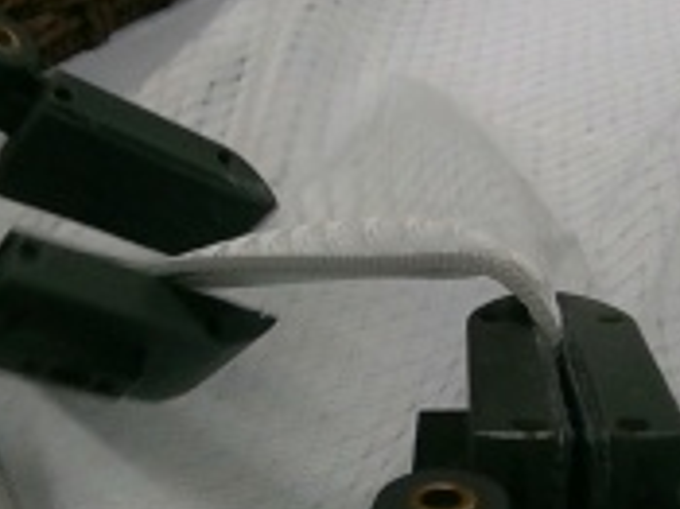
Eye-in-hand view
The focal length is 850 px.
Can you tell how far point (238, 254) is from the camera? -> Roughly 11.8 cm from the viewpoint.
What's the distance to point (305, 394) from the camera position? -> It's 16.9 cm away.
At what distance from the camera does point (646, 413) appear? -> Roughly 7.6 cm.
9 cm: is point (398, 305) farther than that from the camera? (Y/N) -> Y
